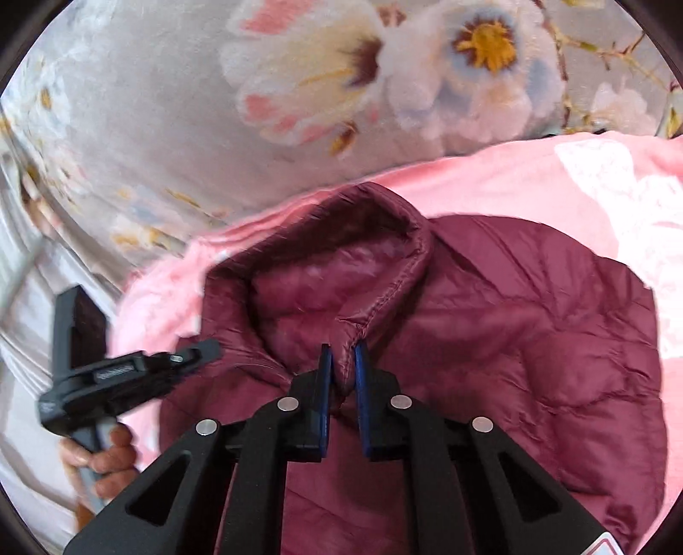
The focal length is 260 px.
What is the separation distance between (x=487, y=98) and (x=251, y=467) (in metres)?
0.332

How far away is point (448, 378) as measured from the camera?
149 mm

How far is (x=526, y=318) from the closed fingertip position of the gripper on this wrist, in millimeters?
115

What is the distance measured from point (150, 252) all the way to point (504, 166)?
719 millimetres

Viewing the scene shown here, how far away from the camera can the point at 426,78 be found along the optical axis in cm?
18.4

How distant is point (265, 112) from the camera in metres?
0.225

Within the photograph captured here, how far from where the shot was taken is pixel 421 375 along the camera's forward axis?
6.20 inches

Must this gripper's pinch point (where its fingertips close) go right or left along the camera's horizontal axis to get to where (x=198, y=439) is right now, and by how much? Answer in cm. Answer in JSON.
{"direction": "left", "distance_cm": 4.3}

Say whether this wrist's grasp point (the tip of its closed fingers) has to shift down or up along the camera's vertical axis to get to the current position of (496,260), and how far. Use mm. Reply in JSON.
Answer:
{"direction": "up", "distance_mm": 54}

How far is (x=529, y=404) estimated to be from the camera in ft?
0.368

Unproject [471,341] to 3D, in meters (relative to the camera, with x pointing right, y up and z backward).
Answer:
(0.080, -0.035, -0.149)

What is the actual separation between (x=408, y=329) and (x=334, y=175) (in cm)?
23.6

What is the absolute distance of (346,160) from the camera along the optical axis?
0.965 ft

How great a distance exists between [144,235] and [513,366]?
2.224ft

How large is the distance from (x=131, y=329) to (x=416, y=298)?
0.581 metres

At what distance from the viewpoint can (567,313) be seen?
123 millimetres

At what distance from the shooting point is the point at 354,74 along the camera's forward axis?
0.184m

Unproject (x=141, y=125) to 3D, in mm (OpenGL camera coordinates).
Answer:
(-266, 212, -223)

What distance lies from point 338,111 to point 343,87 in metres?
0.030

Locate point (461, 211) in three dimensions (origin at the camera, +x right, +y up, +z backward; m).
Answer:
(0.117, 0.074, -0.236)

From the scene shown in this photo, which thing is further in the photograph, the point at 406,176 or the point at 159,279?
the point at 159,279

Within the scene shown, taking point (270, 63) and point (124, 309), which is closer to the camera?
point (270, 63)

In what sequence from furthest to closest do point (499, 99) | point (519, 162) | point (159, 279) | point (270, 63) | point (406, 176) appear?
point (159, 279) > point (406, 176) > point (519, 162) > point (499, 99) > point (270, 63)

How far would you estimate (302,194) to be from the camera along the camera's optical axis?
0.362 m

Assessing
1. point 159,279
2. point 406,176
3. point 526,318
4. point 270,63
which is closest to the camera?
point 526,318

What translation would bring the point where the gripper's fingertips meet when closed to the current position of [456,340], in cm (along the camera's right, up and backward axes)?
(7.0, 0.2, -2.4)
